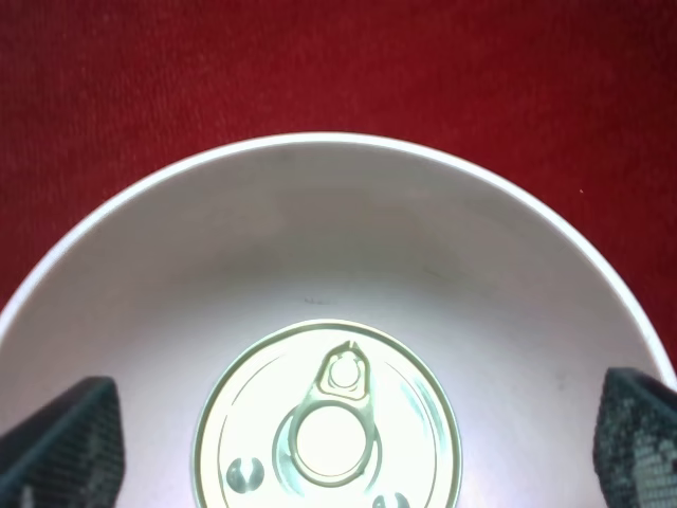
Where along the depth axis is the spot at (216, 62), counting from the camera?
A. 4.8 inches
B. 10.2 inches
B.
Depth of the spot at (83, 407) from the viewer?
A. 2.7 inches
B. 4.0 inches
B.
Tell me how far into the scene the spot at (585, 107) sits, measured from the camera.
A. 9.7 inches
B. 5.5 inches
A.
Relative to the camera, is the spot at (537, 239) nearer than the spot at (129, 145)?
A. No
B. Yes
B.
